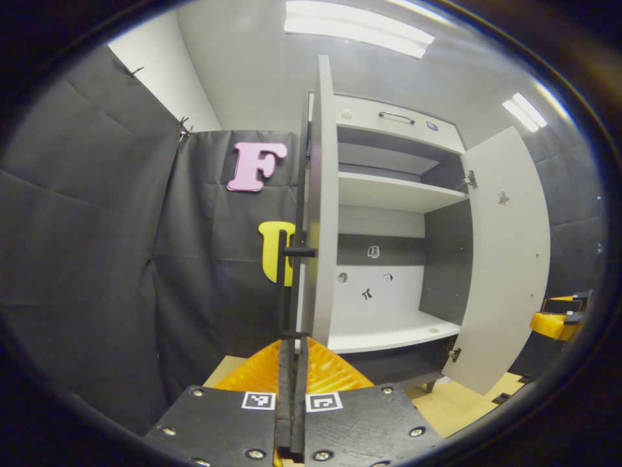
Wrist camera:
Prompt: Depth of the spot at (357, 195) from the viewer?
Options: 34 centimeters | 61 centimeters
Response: 61 centimeters

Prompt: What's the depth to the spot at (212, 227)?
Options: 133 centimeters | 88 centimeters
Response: 88 centimeters

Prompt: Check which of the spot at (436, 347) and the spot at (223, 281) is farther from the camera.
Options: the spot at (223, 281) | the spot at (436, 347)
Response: the spot at (223, 281)

